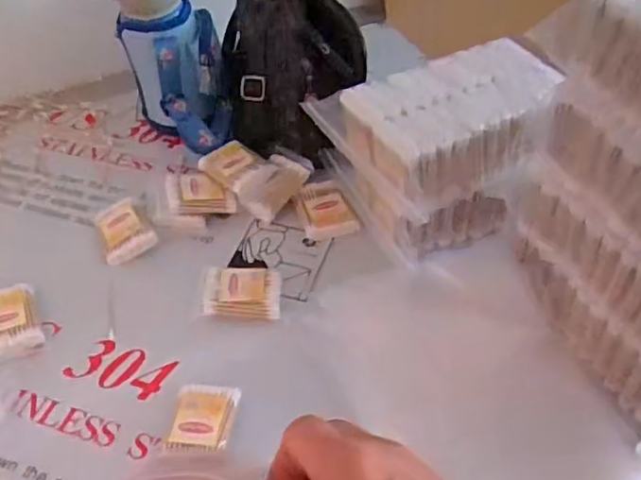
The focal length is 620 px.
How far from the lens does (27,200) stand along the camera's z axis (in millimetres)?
722

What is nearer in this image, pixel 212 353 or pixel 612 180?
pixel 612 180

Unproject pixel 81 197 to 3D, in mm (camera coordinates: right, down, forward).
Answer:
(-279, -50, 725)

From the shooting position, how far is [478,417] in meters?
0.531

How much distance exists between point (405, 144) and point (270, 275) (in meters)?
0.189

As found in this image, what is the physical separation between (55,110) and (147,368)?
0.455 metres

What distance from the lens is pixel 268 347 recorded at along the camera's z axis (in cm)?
59.5

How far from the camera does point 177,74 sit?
0.704 meters

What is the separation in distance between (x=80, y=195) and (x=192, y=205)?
157 millimetres

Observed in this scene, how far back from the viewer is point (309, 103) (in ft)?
2.025

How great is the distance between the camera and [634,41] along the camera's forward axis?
0.394m

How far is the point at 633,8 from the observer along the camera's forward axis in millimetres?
389

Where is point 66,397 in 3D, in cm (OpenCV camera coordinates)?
(-22.5, 14.0, 55.1)

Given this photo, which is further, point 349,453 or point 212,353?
point 212,353

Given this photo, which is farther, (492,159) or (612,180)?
(492,159)

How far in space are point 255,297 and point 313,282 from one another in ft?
0.207

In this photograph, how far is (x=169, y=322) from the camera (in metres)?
0.606

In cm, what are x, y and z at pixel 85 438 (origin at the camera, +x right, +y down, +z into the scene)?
(-19.9, 16.8, 52.5)

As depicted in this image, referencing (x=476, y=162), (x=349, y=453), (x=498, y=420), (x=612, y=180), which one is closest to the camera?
(x=349, y=453)

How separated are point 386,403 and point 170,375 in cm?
19.6

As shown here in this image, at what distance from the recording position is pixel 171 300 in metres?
0.625

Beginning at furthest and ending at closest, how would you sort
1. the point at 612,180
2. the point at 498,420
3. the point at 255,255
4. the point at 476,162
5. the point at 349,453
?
1. the point at 255,255
2. the point at 476,162
3. the point at 498,420
4. the point at 612,180
5. the point at 349,453

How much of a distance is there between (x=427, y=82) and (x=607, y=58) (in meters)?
0.197
